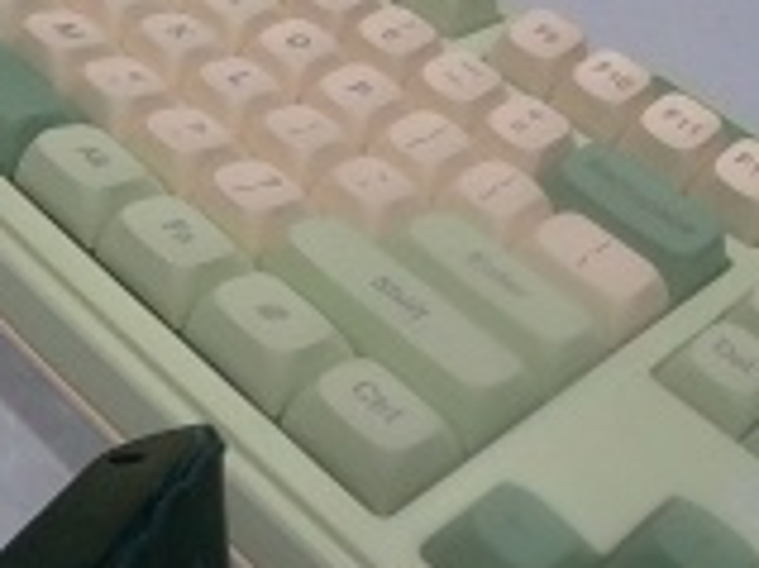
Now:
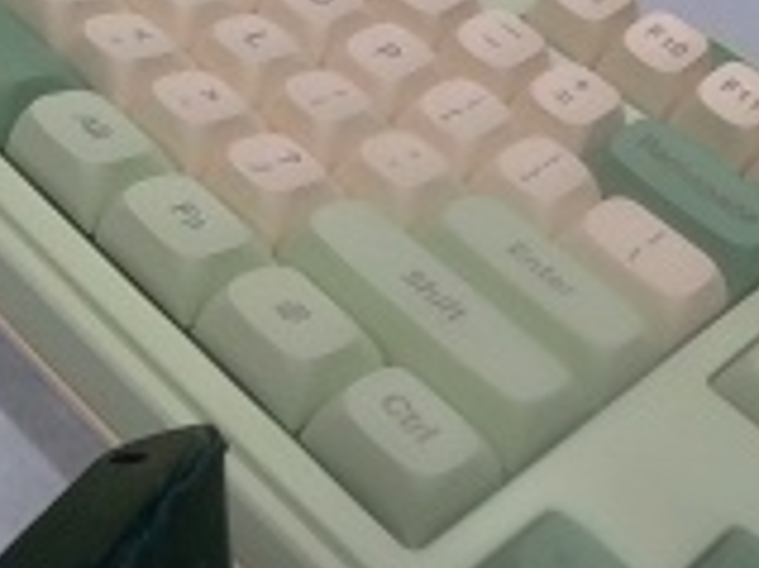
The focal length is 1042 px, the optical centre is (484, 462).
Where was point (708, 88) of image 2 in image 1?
[651, 116]
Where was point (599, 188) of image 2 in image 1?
[550, 204]
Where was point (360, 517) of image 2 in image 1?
[334, 490]
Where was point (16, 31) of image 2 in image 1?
[23, 74]
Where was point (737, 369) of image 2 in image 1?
[677, 361]
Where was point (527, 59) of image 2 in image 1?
[485, 93]
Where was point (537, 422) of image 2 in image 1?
[492, 406]
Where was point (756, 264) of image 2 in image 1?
[695, 270]
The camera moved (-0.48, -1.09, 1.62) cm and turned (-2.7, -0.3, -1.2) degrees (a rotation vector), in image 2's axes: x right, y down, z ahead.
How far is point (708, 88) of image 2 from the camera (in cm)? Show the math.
Match in image 1: (651, 116)
Lens distortion: small
Corrected for the turn = (651, 116) rotated by (2.7, 0.3, 1.2) degrees = (667, 64)
Shift in x = 667 − 708 = -41 px
Pixels from centre = 667 − 484 = 183 px
Depth = (focal length × move right − pixels from centre × move ahead) ÷ shift = (1042 × (-0.48) − 183 × 1.62) ÷ (-41) = (-500.16 − 296.46) ÷ (-41) = -796.62 ÷ (-41) = 19.4 cm
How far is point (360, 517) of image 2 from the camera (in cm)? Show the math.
Match in image 1: (334, 490)
Lens distortion: small
Corrected for the turn = (334, 490) rotated by (2.7, 0.3, 1.2) degrees = (340, 438)
Shift in y = 438 − 517 = -79 px
Pixels from centre = 438 − 462 = -24 px
Depth = (focal length × move down − pixels from centre × move ahead) ÷ shift = (1042 × (-1.09) − (-24) × 1.62) ÷ (-79) = (-1135.78 − (-38.88)) ÷ (-79) = -1096.9 ÷ (-79) = 13.9 cm
